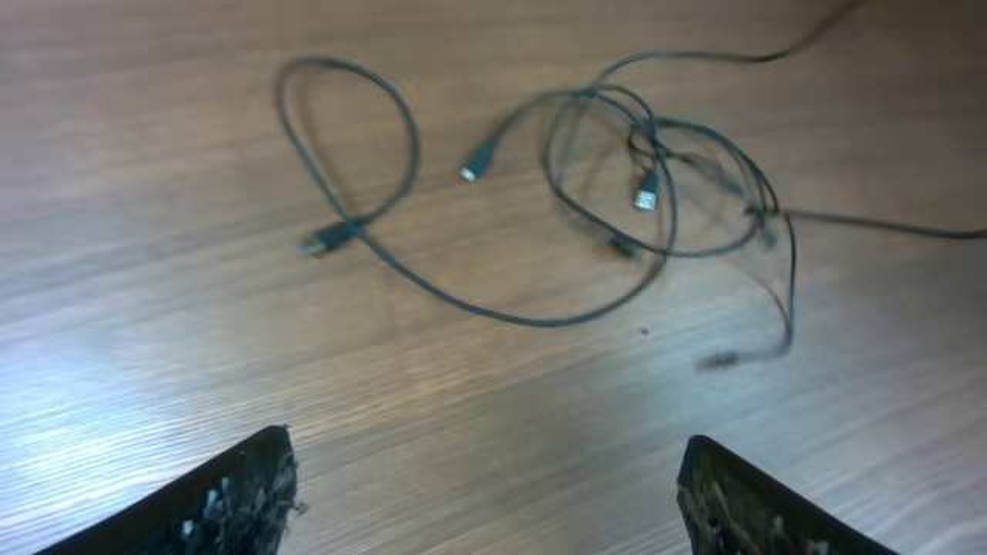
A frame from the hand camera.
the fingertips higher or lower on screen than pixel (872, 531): higher
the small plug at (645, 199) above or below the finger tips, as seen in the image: above
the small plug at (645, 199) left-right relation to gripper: right
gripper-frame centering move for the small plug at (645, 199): right by 12.7 centimetres and down by 5.3 centimetres
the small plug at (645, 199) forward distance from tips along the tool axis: 33.7 centimetres
